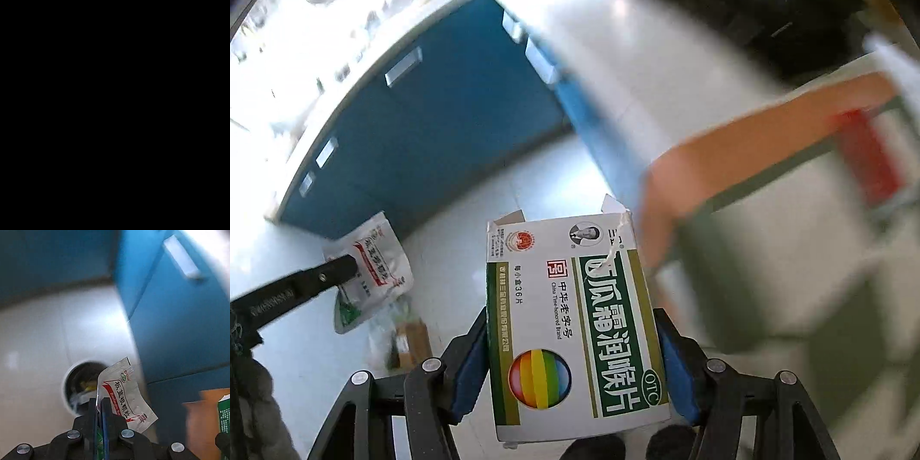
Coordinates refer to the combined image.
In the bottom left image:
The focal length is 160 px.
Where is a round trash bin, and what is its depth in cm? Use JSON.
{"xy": [80, 376], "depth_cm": 74.1}
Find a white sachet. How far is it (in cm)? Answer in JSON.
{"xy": [123, 394], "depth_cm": 13.3}
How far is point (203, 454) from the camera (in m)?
0.264
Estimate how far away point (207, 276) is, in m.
0.219
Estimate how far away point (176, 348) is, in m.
0.422
